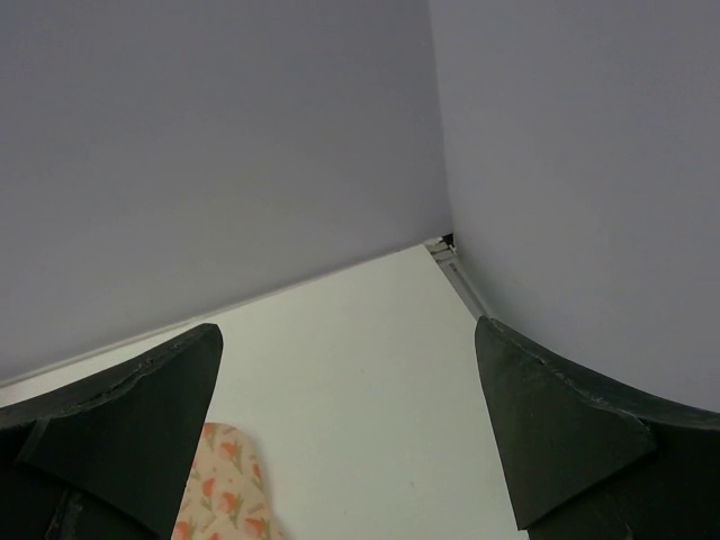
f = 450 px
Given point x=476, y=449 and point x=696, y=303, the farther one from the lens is point x=476, y=449.
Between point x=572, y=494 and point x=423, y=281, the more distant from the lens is point x=423, y=281.
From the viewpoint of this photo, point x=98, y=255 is 76.6 cm away.
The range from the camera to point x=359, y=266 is 89.6 cm.
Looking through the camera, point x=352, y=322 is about 78.3 cm away.
